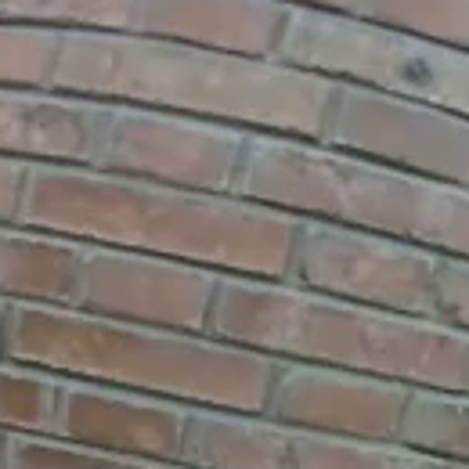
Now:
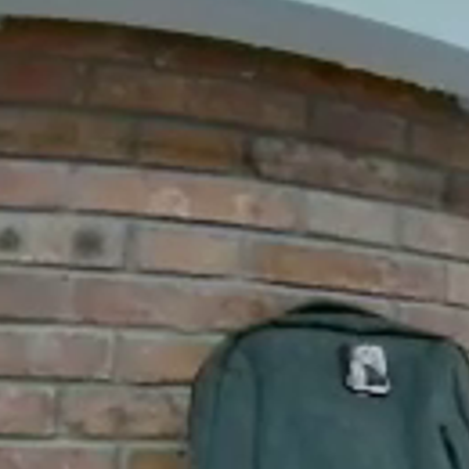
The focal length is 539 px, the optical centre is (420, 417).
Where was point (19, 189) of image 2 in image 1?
[440, 18]
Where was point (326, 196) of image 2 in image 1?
out of view
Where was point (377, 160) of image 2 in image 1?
out of view
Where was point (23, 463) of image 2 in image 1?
[376, 339]
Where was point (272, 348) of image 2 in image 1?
out of view
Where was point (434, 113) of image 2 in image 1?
out of view
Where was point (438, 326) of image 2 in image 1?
out of view
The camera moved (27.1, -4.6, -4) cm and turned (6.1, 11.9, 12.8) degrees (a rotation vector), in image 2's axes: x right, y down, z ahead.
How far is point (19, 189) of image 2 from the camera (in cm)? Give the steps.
In image 1: (440, 18)
Lens distortion: too large to triangulate
Estimated depth: about 45.7 cm
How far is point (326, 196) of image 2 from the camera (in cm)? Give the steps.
In image 1: out of view, so can't triangulate
Estimated depth: about 59.0 cm
